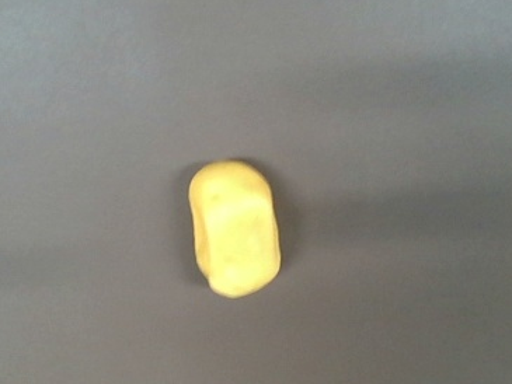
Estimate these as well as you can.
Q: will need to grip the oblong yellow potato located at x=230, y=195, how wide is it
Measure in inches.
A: 2 in
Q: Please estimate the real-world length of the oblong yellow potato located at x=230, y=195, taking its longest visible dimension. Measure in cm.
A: 9 cm
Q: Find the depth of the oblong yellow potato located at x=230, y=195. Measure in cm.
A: 35 cm
